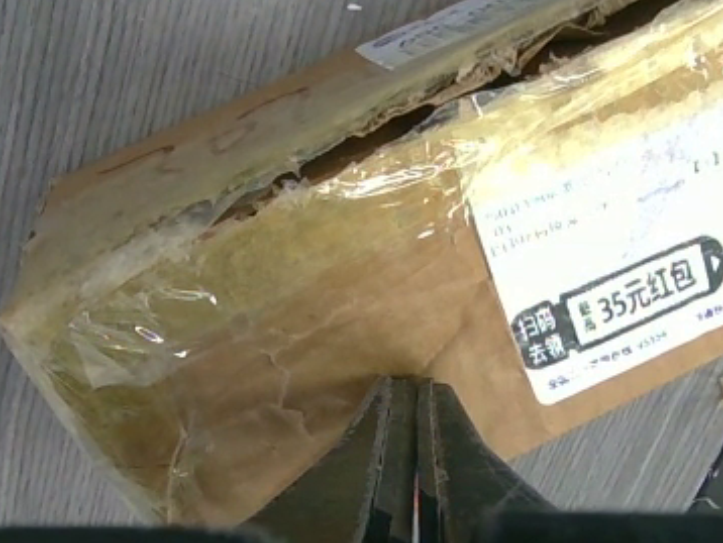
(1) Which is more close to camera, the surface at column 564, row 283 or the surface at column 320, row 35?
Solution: surface at column 564, row 283
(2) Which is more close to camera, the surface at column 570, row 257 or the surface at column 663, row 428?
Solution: surface at column 570, row 257
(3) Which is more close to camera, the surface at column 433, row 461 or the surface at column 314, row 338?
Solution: surface at column 433, row 461
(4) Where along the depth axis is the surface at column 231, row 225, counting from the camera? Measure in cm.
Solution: 12.2
